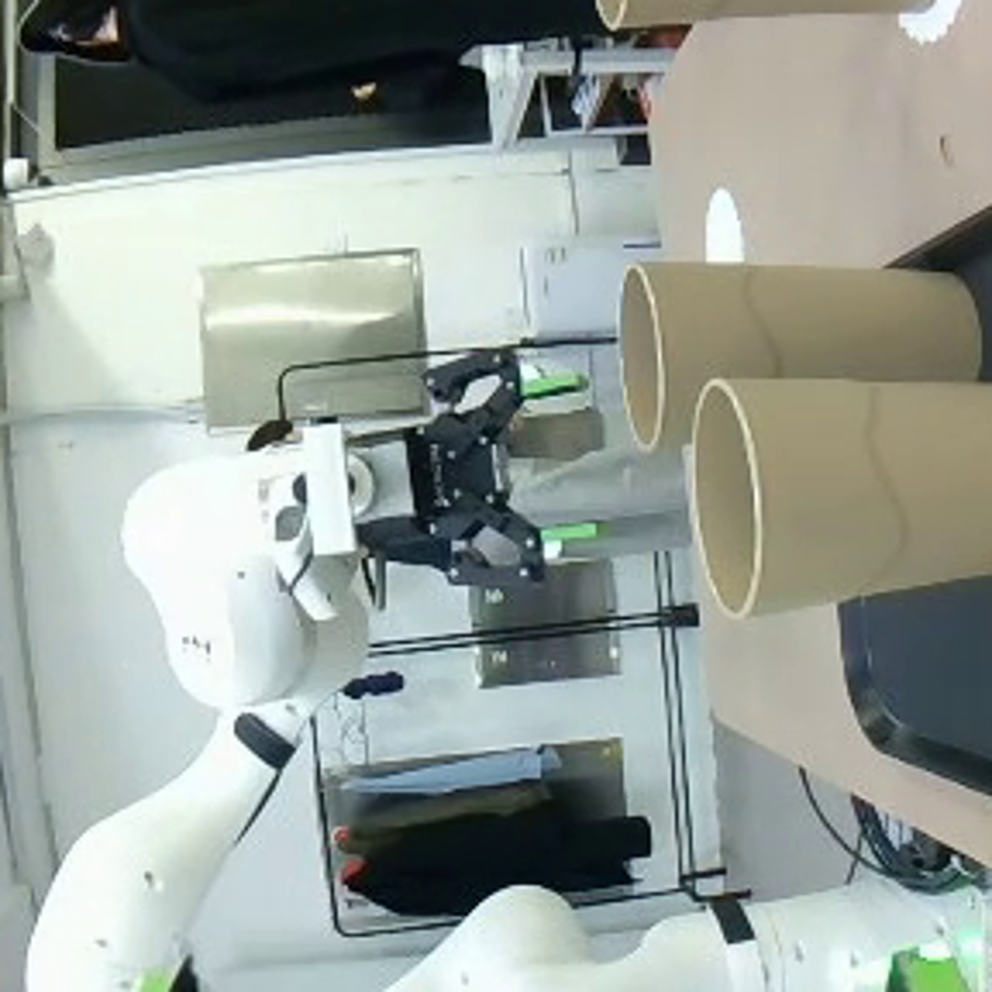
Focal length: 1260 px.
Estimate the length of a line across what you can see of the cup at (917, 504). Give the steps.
Real size ≈ 7.2 cm
Endpoints: (917, 384), (917, 587)
Apparent size = 587 - 384 = 203 px
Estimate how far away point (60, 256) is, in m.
4.490
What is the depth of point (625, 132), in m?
4.204
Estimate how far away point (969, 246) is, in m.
0.524
